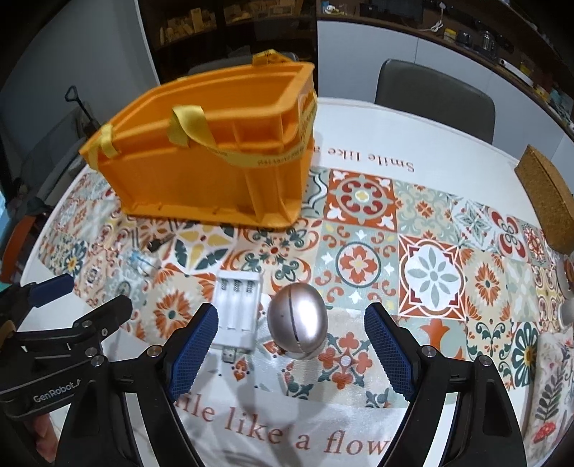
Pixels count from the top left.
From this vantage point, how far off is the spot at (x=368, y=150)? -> 33.7 cm.
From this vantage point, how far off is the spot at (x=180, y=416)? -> 15.2 cm.
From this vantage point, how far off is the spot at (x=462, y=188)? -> 28.6 cm.
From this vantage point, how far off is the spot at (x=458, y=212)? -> 26.0 cm.
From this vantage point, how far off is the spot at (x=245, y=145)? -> 15.7 cm.
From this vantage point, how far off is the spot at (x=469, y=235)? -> 23.8 cm.
